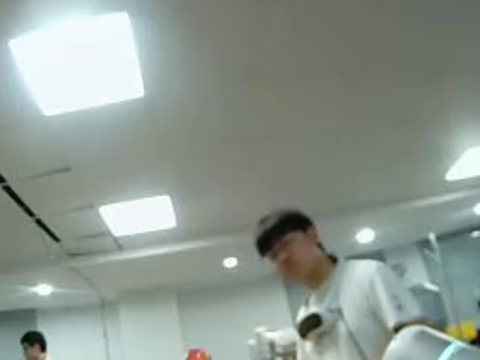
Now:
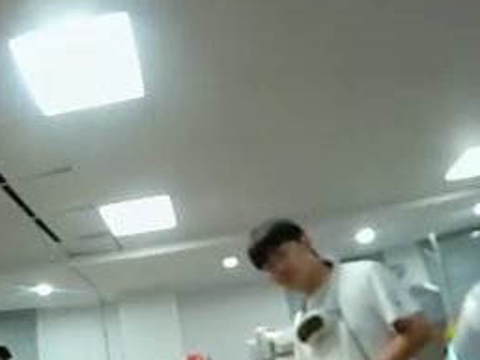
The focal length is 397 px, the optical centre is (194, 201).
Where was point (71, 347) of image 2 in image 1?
[72, 347]
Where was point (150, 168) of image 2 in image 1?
[150, 168]
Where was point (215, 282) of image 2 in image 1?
[215, 282]
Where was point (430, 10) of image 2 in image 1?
[430, 10]
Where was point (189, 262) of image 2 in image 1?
[189, 262]
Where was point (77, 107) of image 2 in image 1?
[77, 107]
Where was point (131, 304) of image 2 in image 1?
[131, 304]
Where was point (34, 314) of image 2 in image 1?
[34, 314]
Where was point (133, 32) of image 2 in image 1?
[133, 32]
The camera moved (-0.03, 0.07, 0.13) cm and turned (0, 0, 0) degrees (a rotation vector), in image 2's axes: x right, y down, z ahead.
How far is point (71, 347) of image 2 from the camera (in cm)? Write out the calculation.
In image 1: (72, 347)
Lens distortion: too large to triangulate
Estimated depth ≈ 501.6 cm
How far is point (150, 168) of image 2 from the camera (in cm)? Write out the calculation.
In image 1: (150, 168)
Lens distortion: small
Corrected for the turn = (150, 168) rotated by (0, 0, 0) degrees = (150, 168)
Parallax in x = 150 - 150 = 0 px, too small to triangulate
Estimated depth ≈ 285.8 cm
